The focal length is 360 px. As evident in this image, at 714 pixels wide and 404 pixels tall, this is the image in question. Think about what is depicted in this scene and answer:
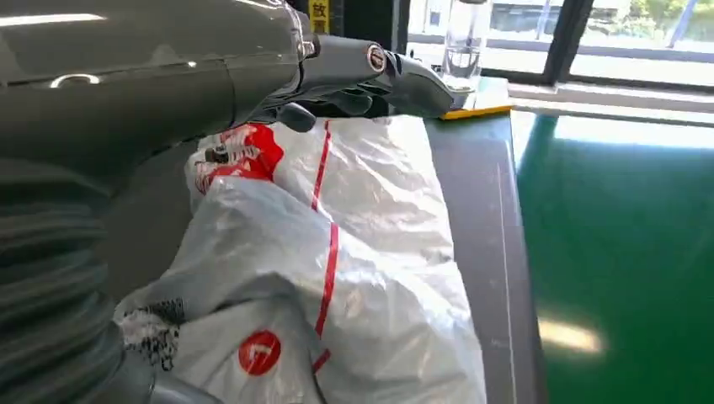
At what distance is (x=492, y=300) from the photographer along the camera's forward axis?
8.42 inches

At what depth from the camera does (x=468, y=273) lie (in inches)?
9.26

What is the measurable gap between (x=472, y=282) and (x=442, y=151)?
200 millimetres

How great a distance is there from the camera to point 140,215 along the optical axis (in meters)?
0.335

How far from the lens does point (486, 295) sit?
0.217m

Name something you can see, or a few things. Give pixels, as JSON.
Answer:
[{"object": "crumpled parcel", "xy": [337, 279]}]

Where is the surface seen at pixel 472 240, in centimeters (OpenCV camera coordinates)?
(8.0, 2.6, 26.2)

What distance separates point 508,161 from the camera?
0.360m

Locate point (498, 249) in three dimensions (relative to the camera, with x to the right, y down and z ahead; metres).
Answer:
(0.094, 0.032, 0.251)

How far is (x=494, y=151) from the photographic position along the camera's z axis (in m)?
0.380

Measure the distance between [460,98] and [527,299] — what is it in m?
0.400

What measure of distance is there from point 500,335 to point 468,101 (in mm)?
424

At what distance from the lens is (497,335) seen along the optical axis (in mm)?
193

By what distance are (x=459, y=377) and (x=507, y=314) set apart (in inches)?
3.40

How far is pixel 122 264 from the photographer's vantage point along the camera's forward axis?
277mm
